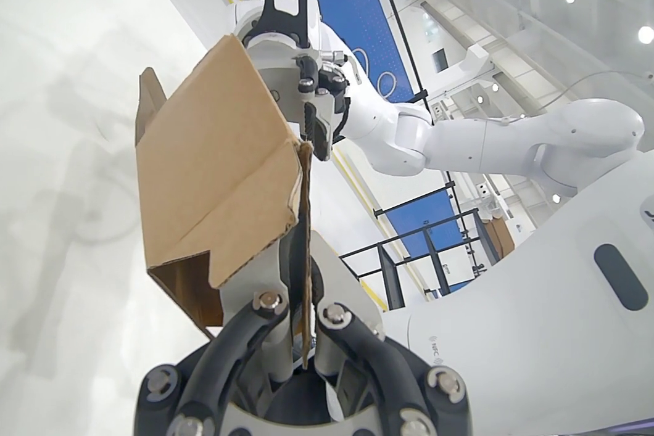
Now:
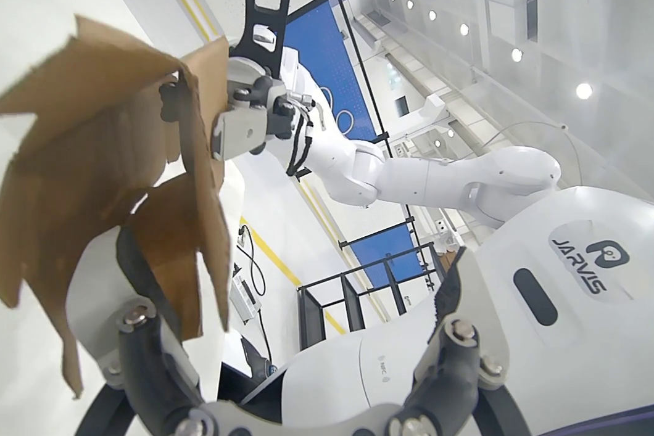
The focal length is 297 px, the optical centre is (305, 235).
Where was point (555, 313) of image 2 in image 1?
[645, 297]
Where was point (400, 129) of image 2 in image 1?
[439, 86]
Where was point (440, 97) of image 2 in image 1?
[483, 48]
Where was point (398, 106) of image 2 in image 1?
[436, 61]
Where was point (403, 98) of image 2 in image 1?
[441, 51]
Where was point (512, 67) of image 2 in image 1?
[564, 10]
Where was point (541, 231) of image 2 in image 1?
[630, 200]
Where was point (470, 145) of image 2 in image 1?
[517, 100]
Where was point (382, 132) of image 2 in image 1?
[420, 91]
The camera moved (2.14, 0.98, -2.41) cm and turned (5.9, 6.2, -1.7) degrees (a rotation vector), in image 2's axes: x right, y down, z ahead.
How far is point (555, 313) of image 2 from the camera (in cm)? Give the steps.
In image 1: (645, 297)
Lens distortion: too large to triangulate
Estimated depth ≈ 28.9 cm
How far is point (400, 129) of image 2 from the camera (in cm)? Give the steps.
In image 1: (439, 86)
Lens distortion: small
Corrected for the turn = (439, 86) rotated by (-5.9, -6.2, 1.7) degrees = (401, 131)
Parallax in y = 131 - 129 = 2 px, too small to triangulate
Estimated depth ≈ 566.2 cm
